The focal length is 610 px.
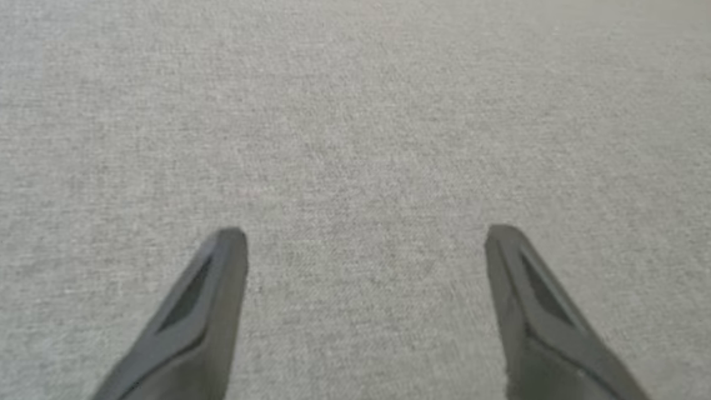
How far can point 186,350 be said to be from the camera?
0.258ft

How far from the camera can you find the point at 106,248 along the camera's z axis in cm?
15.4

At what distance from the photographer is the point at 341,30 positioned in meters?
0.267

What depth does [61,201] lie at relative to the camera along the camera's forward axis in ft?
0.533

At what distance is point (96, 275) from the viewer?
147 mm

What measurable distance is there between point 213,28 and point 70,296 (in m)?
0.144

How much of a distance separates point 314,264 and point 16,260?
0.072 meters

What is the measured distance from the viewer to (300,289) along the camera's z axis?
0.154 metres

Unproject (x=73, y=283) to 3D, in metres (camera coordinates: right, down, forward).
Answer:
(-0.067, 0.020, 0.144)

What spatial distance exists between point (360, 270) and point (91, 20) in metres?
0.159

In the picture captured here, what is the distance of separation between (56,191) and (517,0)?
0.276 m

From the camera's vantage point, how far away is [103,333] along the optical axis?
0.136 m

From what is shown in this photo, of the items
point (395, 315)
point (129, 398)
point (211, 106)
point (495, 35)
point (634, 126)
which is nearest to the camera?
point (129, 398)

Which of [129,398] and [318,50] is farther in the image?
[318,50]

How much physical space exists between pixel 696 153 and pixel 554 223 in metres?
0.090

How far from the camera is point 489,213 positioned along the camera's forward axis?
18.7 cm

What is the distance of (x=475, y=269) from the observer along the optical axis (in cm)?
17.0

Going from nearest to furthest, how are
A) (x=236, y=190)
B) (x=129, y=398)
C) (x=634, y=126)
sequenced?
(x=129, y=398) → (x=236, y=190) → (x=634, y=126)

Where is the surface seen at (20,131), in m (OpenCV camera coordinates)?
(-0.099, -0.020, 0.180)

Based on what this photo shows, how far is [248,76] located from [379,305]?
0.109m

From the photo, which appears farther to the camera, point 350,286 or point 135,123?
point 135,123

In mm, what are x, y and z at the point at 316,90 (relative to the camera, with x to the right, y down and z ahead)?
(-14, -40, 224)

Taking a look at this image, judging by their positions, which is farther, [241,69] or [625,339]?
[241,69]
